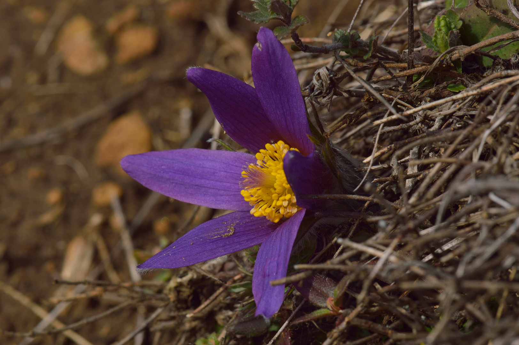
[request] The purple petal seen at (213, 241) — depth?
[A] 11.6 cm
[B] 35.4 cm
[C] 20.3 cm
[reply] [A]
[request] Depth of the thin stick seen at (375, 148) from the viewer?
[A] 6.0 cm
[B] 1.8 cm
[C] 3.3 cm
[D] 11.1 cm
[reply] [D]
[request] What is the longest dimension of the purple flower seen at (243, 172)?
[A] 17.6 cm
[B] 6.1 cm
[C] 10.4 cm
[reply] [B]
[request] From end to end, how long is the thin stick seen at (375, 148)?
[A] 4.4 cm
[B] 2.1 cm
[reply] [B]
